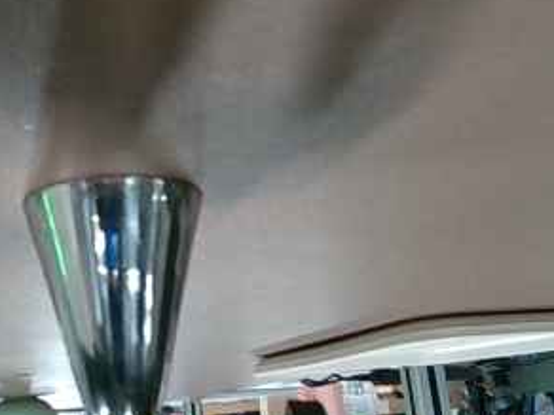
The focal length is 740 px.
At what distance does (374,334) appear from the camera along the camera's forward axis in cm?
49.8

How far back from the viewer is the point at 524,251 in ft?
0.920

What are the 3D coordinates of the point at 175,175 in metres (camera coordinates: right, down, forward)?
(-0.022, -0.007, 0.154)

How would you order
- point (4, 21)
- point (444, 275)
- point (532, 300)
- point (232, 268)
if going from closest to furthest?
1. point (4, 21)
2. point (232, 268)
3. point (444, 275)
4. point (532, 300)

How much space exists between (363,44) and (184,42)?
0.084 feet

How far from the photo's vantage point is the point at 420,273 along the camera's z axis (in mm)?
311

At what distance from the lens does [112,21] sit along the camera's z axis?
9.1 cm

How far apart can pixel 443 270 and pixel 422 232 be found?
7.6 cm

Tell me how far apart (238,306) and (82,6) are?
0.275 meters

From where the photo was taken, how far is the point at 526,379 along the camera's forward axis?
90.8 cm

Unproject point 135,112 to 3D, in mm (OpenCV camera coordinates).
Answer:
(-23, -16, 119)

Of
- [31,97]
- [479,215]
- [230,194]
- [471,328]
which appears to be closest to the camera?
[31,97]

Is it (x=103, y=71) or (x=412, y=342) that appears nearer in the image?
(x=103, y=71)

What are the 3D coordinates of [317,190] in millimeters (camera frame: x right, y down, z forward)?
(9, -4, 178)

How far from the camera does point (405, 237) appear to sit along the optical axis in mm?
239

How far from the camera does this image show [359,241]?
23.9 cm

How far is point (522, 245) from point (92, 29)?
21.2cm

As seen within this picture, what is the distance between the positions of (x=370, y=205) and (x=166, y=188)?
0.064m

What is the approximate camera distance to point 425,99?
5.11 inches

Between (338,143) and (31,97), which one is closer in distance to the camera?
(31,97)

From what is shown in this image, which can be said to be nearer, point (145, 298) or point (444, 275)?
point (145, 298)

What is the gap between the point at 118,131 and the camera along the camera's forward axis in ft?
0.415
